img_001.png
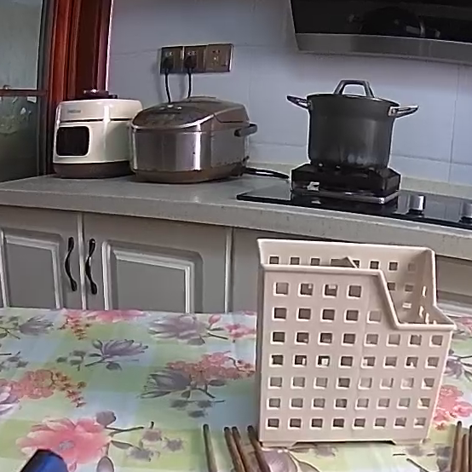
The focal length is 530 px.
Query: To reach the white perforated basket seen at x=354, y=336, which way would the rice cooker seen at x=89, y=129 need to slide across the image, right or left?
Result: right
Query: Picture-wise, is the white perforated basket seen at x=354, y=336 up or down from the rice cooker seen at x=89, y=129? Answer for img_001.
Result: down
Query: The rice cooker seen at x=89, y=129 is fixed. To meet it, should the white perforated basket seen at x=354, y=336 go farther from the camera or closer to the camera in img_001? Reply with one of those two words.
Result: farther
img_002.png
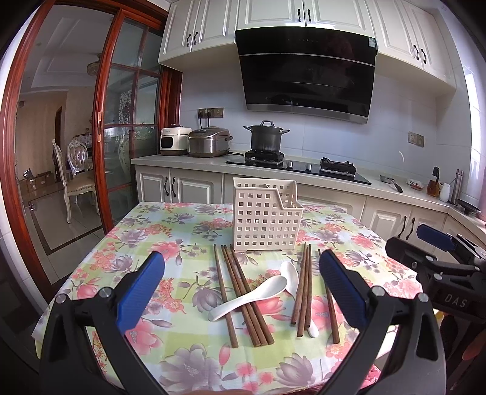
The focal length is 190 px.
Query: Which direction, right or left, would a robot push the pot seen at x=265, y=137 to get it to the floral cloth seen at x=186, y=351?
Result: left
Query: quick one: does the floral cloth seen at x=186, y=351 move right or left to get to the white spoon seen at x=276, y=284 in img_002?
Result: right
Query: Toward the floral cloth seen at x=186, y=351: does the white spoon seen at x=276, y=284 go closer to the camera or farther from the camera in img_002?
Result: closer
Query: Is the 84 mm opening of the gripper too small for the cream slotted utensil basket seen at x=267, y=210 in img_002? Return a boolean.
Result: true
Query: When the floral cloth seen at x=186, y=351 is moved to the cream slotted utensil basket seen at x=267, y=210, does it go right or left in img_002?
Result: right
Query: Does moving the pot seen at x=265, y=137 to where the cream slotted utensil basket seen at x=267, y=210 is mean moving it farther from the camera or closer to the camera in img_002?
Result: closer
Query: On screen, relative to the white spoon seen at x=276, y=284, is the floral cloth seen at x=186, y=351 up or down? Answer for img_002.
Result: down
